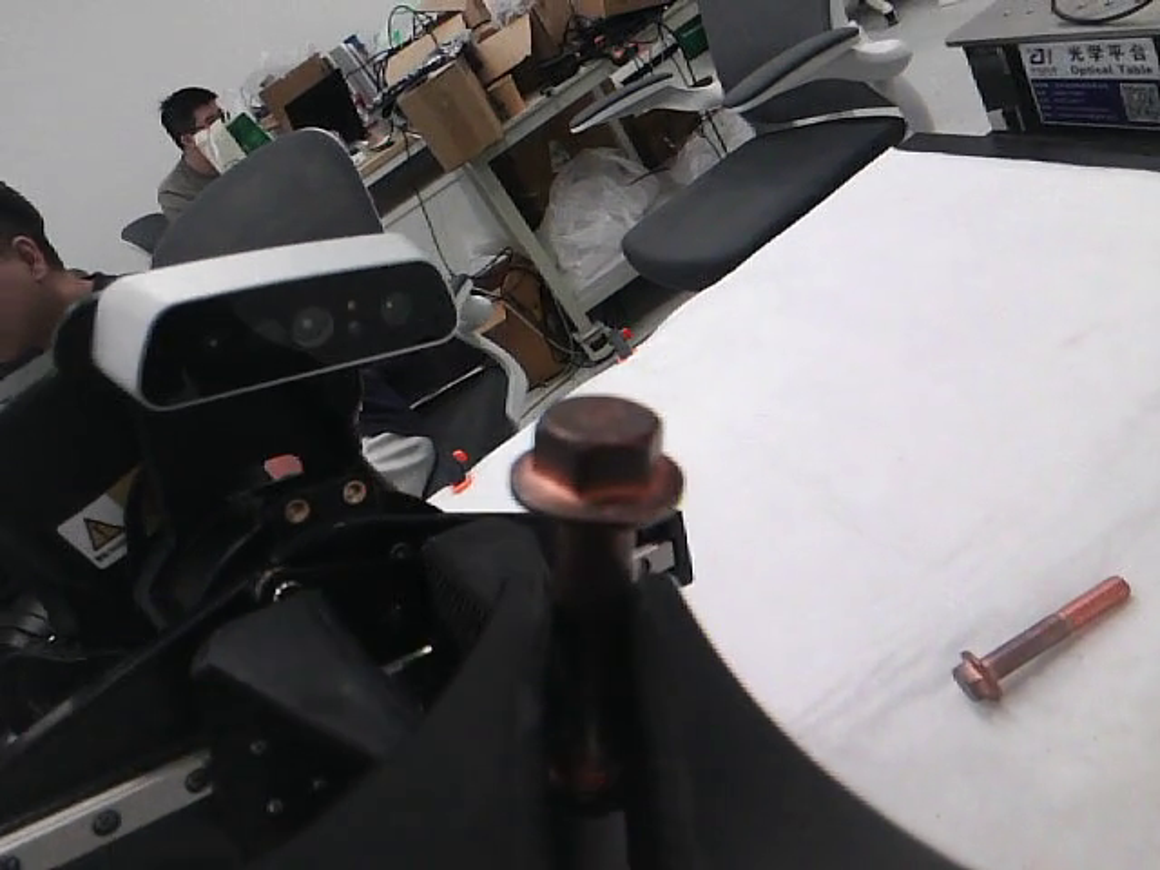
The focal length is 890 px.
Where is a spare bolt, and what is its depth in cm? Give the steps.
Location: (1044, 640)
Edges: (962, 691), (1110, 576)
Apparent size = sqrt((1110 - 962)^2 + (691 - 576)^2) = 187 px
Physical size ≈ 7.0 cm
Distance = focal length * physical size / apparent size = 890 * 7.0 / 187 = 33.3 cm
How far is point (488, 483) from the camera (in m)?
0.664
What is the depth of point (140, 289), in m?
0.159
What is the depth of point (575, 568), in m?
0.098
